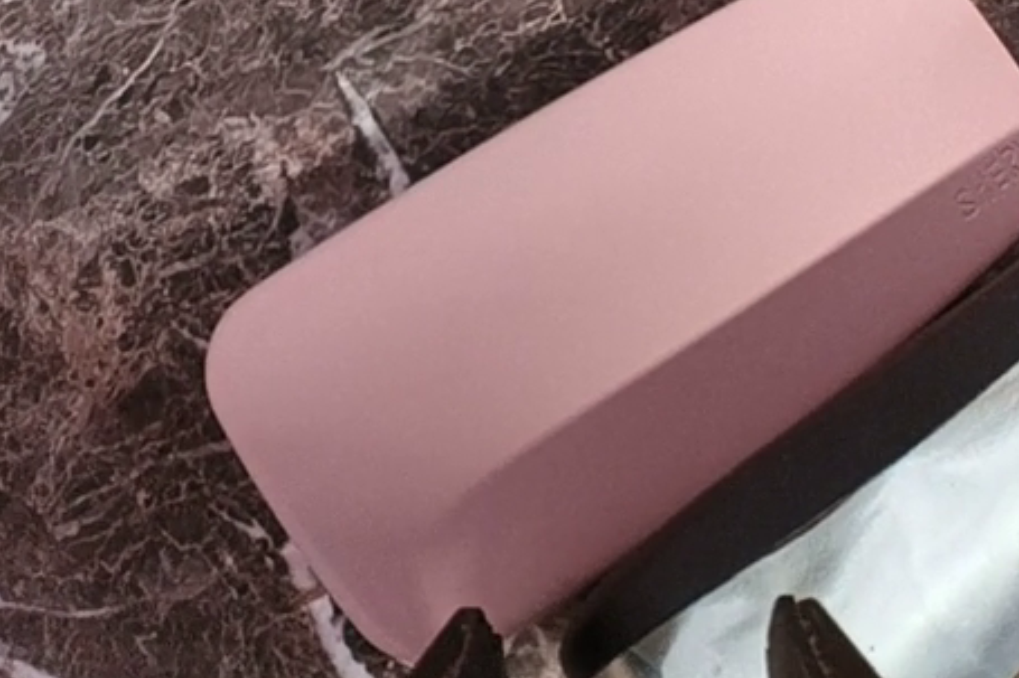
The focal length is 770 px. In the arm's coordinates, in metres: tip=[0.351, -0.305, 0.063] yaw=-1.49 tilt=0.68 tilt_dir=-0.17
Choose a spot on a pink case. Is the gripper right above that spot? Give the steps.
Pink case: at (596, 318)
Going straight down, the gripper lands at: (639, 638)
Error right in the picture ~ -0.002 m
Error up in the picture ~ 0.046 m
Picture right, in the arm's axes = (cos(yaw), sin(yaw)) = (cos(-1.49), sin(-1.49)) = (0.081, -0.997)
Picture up, in the arm's axes = (-sin(yaw), cos(yaw)) = (0.997, 0.081)
Move = error right * picture right + error up * picture up = -0.002 * (0.081, -0.997) + 0.046 * (0.997, 0.081) = (0.046, 0.006) m
Target = tip + move = (0.351, -0.305) + (0.046, 0.006) = (0.397, -0.299) m
Distance to move = sqrt(0.046**2 + 0.006**2) = 0.046 m
Lined up (within 0.02 m)? 0.046 >= 0.02, so no
